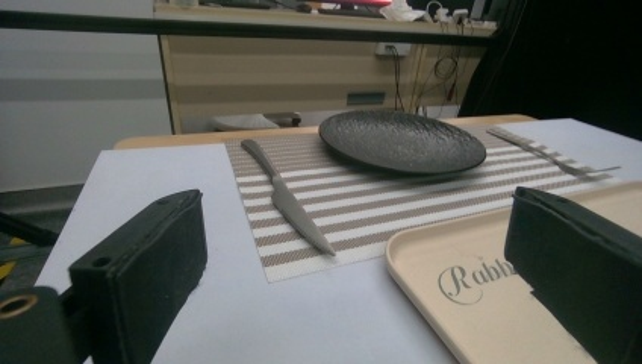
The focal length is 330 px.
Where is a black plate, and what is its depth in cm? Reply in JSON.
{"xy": [400, 141], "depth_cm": 44.0}
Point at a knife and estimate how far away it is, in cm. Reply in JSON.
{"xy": [283, 200], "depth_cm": 30.0}
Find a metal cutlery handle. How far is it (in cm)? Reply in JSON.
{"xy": [250, 146], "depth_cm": 39.8}
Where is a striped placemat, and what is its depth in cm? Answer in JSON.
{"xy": [364, 202], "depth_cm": 31.2}
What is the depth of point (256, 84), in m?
1.418
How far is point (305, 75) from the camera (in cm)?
148.0
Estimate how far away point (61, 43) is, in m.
1.082
